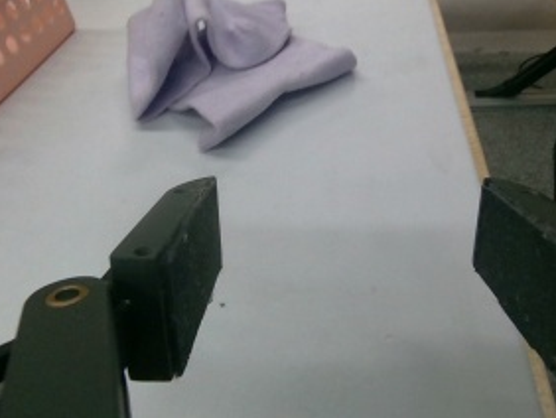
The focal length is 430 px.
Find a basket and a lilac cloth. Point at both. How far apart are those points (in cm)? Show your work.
Basket: at (0, 2), depth: about 25.4 cm
Lilac cloth: at (217, 60), depth: about 22.8 cm
Difference in the image plane: about 14.2 cm
Depth difference = 25.4 - 22.8 = 2.6 cm
Straight-line distance = sqrt(difference in the image plane^2 + depth difference^2) = sqrt(14.2^2 + 2.6^2) = 14.4 cm
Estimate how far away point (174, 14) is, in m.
0.214
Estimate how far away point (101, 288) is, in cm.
6.7
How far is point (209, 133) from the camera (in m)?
0.201
